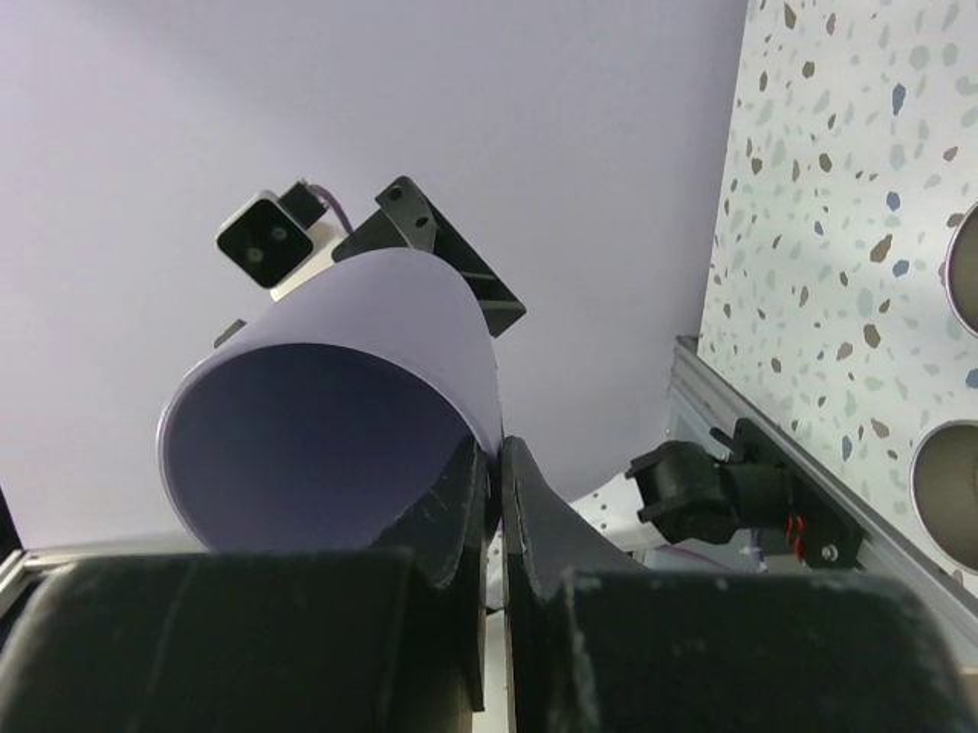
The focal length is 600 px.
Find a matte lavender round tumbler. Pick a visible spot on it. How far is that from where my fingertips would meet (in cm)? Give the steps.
Where the fingertips would meet: pixel (495, 448), depth ~ 14.9 cm
Matte lavender round tumbler: pixel (300, 439), depth ~ 17.9 cm
Forward = object depth - fingertip depth = 17.9 - 14.9 = 3.0 cm
Right of the fingertips ~ -5.9 cm
Down from the fingertips ~ 0.1 cm
Distance = sqrt(forward**2 + right**2 + down**2) = sqrt(3.0**2 + (-5.9)**2 + 0.1**2) = 6.6 cm
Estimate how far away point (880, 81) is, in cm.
45.2
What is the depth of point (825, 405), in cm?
53.2
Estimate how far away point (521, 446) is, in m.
0.131
